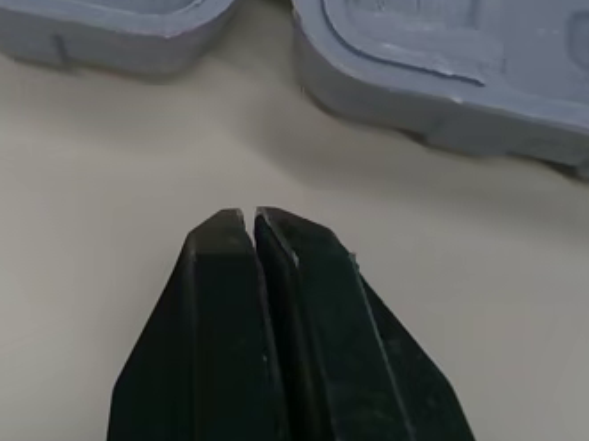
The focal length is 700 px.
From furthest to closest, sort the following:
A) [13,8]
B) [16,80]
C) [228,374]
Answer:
1. [16,80]
2. [13,8]
3. [228,374]

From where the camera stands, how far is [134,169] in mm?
118

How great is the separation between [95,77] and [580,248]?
3.50 inches

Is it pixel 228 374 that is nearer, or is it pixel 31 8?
pixel 228 374

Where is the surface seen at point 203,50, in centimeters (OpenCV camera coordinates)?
(-1.6, -2.9, 11.9)

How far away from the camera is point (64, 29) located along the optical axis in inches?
4.03

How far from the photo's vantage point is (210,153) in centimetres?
12.1

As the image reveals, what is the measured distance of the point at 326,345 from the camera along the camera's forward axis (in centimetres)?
6.7

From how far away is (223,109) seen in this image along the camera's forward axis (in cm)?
12.3

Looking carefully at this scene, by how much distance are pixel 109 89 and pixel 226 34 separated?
24mm

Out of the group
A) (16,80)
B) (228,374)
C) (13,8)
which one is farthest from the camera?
(16,80)

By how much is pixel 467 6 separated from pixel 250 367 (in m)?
0.088

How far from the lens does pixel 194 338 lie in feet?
0.217

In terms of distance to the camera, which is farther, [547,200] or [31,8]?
[547,200]

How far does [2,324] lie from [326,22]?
7.0cm

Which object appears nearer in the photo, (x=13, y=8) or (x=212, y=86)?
(x=13, y=8)

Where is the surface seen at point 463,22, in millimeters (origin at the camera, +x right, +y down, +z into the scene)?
(29, -35, 126)

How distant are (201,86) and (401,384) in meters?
0.073

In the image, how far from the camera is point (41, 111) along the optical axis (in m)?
0.118

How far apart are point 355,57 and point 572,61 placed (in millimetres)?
45

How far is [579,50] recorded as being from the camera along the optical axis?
13.0 centimetres

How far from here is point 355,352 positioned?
0.220 ft

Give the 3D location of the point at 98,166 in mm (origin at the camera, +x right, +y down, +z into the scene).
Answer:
(-34, -9, 117)
